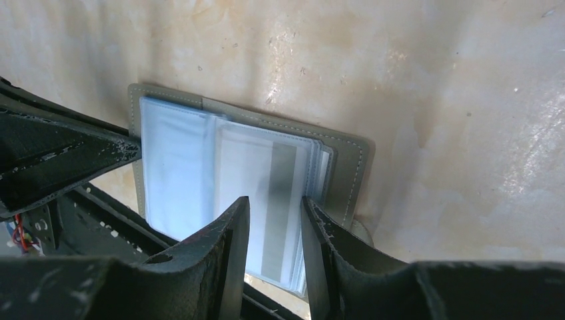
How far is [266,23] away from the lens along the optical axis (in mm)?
139

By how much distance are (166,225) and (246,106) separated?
0.110 meters

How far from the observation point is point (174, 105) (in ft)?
0.571

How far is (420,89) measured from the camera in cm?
11.6

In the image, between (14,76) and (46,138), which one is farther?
(14,76)

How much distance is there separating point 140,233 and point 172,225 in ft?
0.277

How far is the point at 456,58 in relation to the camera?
107 millimetres

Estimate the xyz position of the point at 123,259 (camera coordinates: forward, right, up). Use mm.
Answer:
(276, -154, -94)

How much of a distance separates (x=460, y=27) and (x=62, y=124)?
0.680 ft

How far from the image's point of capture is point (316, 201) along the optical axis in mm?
150

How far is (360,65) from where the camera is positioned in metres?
0.124

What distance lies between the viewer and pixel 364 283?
4.5 centimetres

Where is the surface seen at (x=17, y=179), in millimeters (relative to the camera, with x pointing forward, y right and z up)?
(166, -155, -10)

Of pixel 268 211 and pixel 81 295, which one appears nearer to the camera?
pixel 81 295

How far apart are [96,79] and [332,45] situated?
18.7cm

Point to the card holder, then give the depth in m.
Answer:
(220,167), 0.171 m

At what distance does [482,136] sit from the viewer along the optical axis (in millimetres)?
110

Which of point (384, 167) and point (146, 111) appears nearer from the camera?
point (384, 167)
